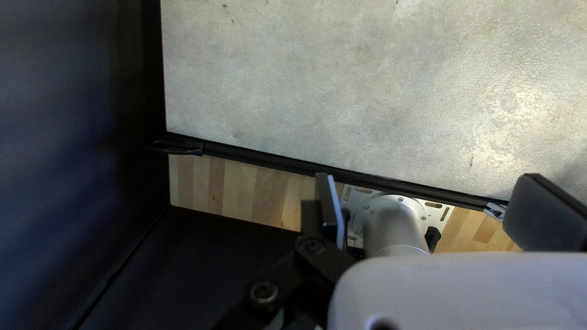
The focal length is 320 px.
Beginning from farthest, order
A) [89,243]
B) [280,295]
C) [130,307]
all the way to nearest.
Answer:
[130,307] → [89,243] → [280,295]

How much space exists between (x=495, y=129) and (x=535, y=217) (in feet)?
1.267

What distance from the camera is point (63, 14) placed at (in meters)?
0.431

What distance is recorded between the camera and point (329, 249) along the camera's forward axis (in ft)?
0.337

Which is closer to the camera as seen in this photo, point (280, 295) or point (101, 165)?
point (280, 295)

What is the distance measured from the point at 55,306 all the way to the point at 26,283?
123 millimetres

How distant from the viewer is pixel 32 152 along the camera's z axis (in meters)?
0.450

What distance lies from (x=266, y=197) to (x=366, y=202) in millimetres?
176

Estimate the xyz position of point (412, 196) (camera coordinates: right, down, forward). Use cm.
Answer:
(19.6, 4.1, 52.1)

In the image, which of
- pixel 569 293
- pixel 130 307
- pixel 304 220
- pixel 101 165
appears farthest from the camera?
pixel 130 307

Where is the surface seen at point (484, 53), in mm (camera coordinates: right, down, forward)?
(248, -152, 413)

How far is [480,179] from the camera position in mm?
500

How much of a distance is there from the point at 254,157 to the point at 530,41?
1.319ft

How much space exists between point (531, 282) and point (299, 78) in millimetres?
419

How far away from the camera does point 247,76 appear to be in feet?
1.533

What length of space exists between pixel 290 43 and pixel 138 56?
1.133 ft

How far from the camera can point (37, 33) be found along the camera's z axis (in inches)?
15.88

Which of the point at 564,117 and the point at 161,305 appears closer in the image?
the point at 564,117

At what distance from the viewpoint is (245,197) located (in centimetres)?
58.4

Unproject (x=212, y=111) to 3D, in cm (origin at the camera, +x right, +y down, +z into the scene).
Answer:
(-12.4, -9.4, 50.0)

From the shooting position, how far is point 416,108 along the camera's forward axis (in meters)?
0.459

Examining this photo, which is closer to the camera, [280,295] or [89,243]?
[280,295]

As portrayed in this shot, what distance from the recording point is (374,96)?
45.7 cm
